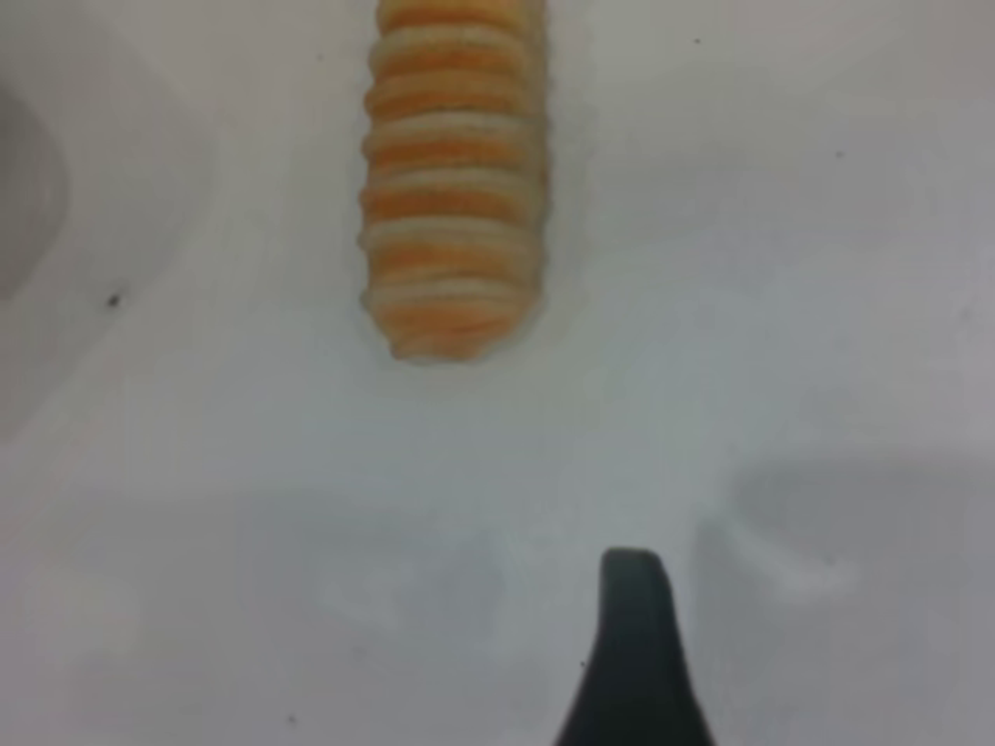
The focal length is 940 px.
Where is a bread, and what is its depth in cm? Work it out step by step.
Pixel: (454, 177)
Endpoints: (366, 180), (549, 180)
Apparent size = 549 - 366 = 183 px
Actual size ≈ 6.3 cm
Distance from the camera = focal length × actual size / apparent size = 940 × 6.3 / 183 = 32.4 cm
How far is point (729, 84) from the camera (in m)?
0.337
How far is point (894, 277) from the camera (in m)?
0.316
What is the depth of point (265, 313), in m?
0.357
